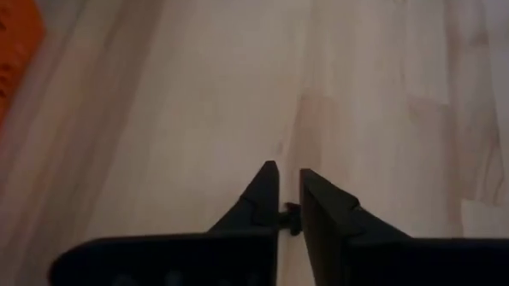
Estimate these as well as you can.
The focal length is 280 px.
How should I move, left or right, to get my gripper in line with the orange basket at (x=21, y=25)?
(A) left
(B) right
A
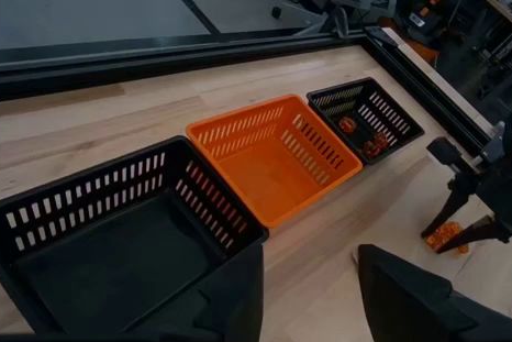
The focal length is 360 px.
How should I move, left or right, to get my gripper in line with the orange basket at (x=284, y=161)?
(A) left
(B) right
A
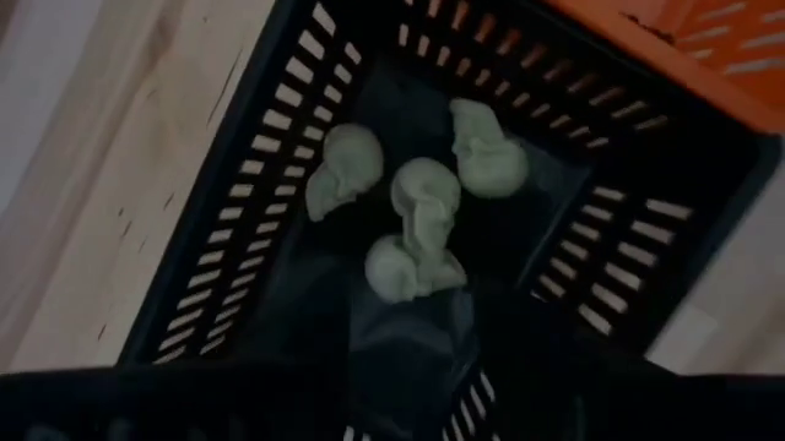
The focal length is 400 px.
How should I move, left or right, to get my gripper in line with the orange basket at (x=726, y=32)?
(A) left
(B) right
B
